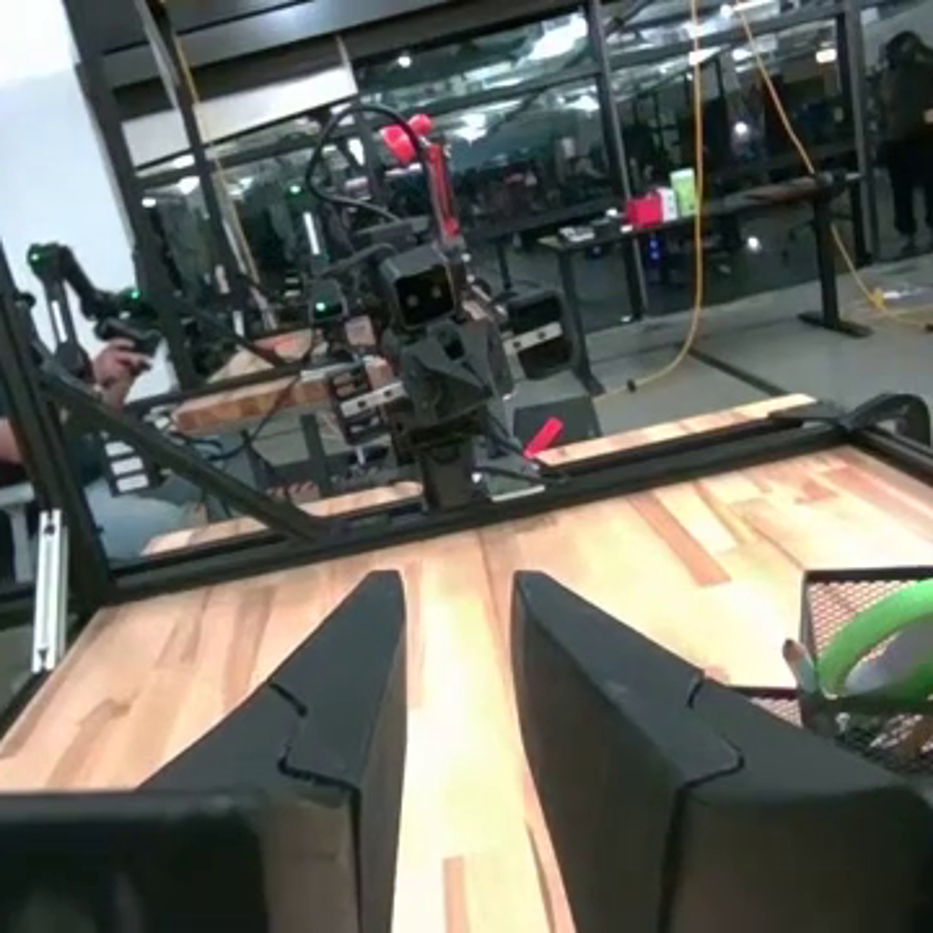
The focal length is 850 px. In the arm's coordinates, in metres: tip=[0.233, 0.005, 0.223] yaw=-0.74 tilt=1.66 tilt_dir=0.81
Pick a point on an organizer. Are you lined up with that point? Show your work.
Organizer: at (923, 737)
Where the gripper would land if it went straight down: below the image
Error right in the image ~ 0.138 m
Error up in the image ~ 0.148 m
Image right, in the arm's axes = (cos(yaw), sin(yaw)) = (cos(-0.74), sin(-0.74)) = (0.738, -0.674)
Image up, in the arm's axes = (-sin(yaw), cos(yaw)) = (0.674, 0.738)
Move = error right * image right + error up * image up = 0.138 * (0.738, -0.674) + 0.148 * (0.674, 0.738) = (0.202, 0.016) m
Goal = tip + move = (0.233, 0.005) + (0.202, 0.016) = (0.435, 0.021) m
Length of the move = sqrt(0.202**2 + 0.016**2) = 0.203 m
Lined up (within 0.02 m)? 0.203 >= 0.02, so no
